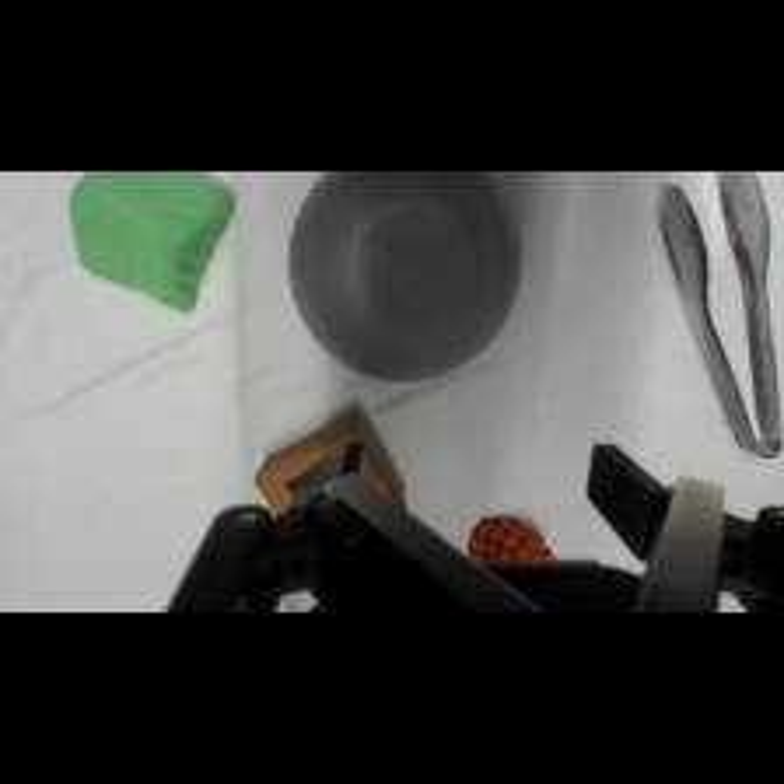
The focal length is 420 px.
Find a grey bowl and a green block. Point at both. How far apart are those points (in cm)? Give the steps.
Grey bowl: pixel (400, 274), depth ≈ 26.4 cm
Green block: pixel (155, 236), depth ≈ 27.5 cm
Difference across the image ≈ 16.1 cm
Depth difference = 27.5 − 26.4 = 1.1 cm
Distance = √(difference across the image² + depth difference²) = √(16.1² + 1.1²) = 16.1 cm
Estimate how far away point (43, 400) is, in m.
0.345
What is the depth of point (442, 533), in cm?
38.1
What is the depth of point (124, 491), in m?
0.365
